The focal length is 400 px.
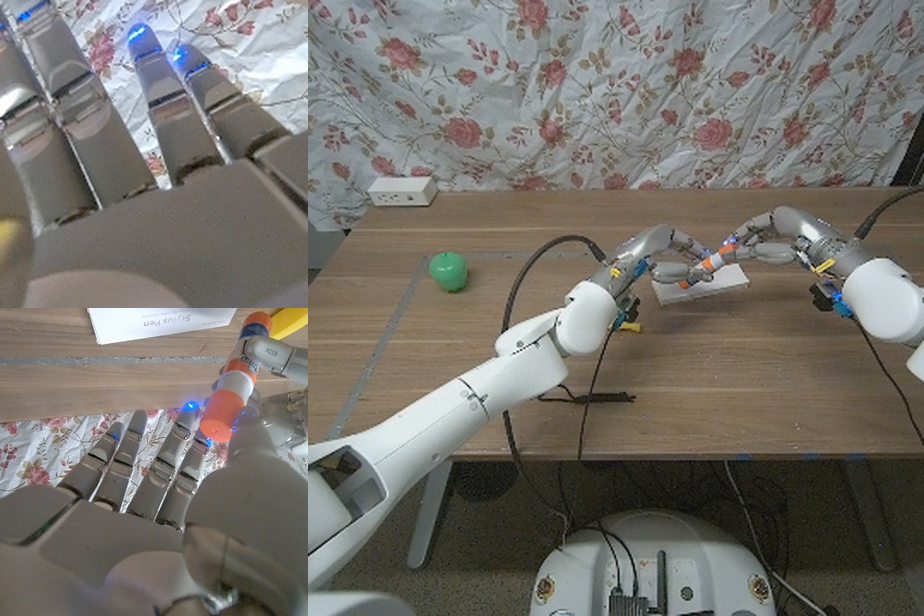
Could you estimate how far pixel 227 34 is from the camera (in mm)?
547

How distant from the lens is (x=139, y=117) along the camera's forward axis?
2.002ft

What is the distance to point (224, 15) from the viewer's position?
0.549 m

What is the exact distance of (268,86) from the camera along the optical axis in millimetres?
528
